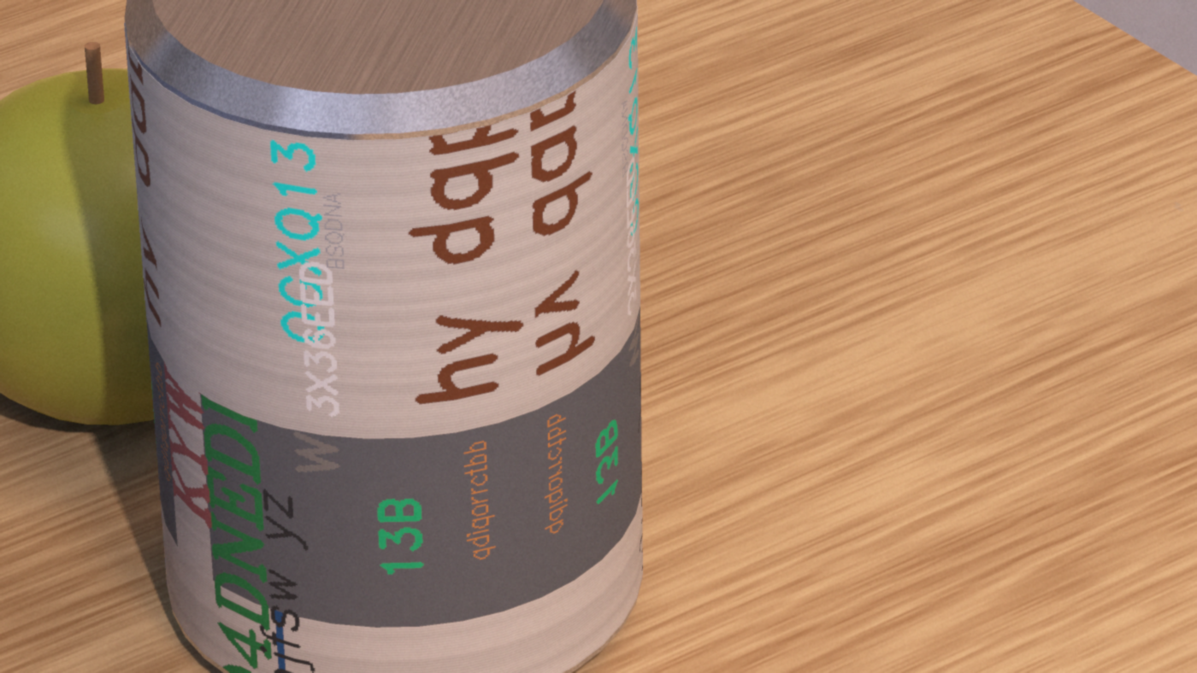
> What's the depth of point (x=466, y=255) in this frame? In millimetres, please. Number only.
686
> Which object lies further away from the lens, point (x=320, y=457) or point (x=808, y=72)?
point (x=808, y=72)
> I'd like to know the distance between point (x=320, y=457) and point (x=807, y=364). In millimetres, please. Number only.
134
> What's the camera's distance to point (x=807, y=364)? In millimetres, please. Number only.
814
